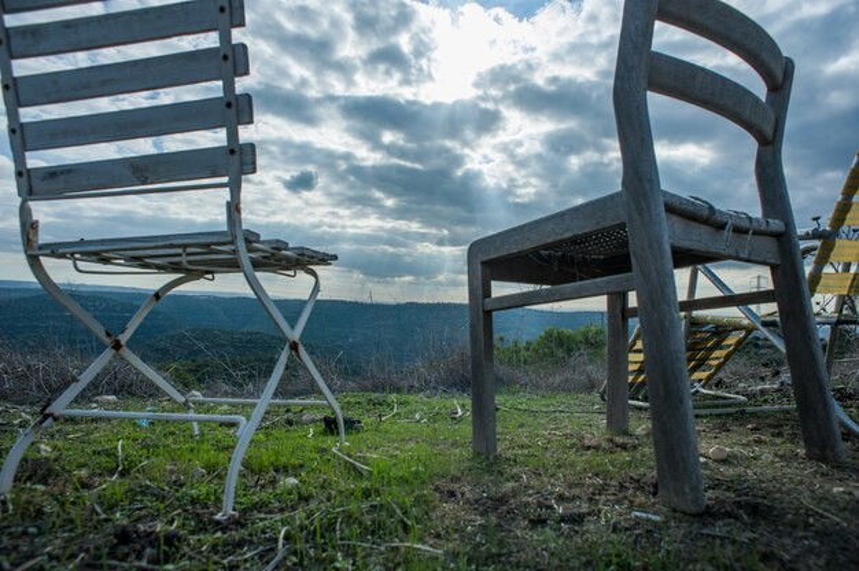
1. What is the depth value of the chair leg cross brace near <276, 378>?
98.9 cm.
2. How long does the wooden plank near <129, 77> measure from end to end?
37.2 cm.
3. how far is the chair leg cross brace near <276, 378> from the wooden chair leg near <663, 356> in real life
63.3 cm.
